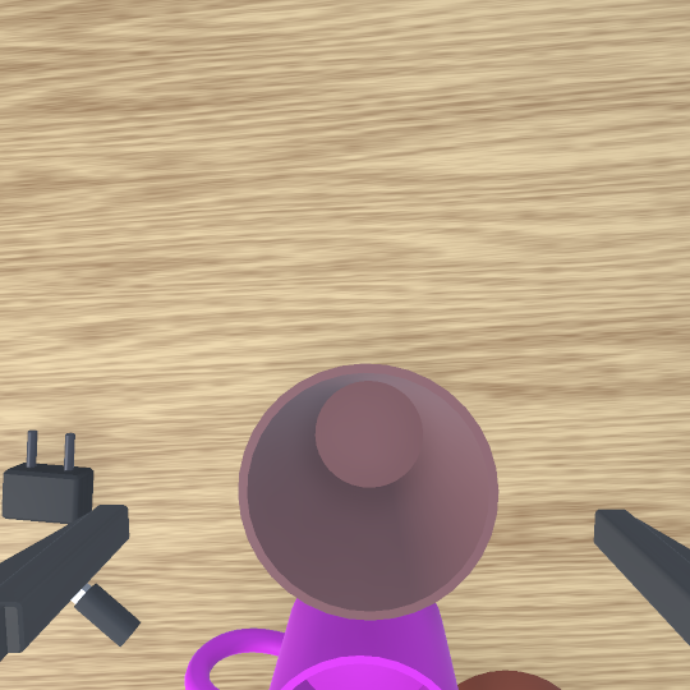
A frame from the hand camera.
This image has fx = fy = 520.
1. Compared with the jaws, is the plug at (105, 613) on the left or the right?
left
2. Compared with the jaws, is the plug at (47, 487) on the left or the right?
left
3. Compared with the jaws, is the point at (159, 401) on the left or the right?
left
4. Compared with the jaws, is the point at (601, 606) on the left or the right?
right
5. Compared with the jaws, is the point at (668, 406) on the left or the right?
right
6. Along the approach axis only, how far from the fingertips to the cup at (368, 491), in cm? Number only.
12.9
